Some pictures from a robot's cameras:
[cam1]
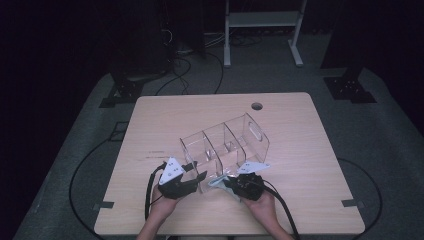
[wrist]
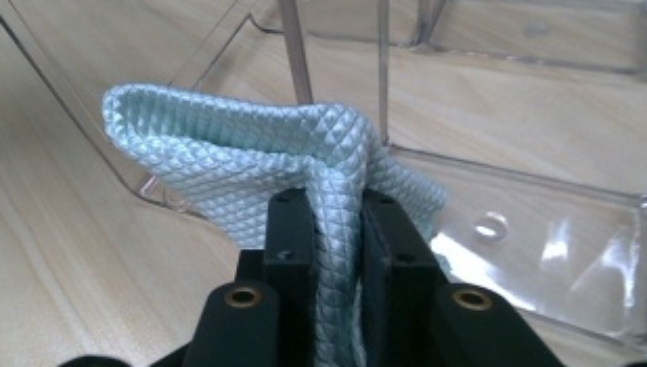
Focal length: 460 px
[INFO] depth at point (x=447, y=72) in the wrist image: 184 mm
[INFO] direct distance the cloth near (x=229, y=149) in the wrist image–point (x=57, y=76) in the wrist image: 169 mm
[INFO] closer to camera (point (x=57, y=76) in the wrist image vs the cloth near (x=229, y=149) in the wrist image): the cloth near (x=229, y=149) in the wrist image
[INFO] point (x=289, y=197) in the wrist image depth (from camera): 95 mm
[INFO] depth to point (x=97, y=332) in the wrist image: 133 mm
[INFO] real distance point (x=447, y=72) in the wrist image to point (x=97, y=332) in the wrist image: 156 mm
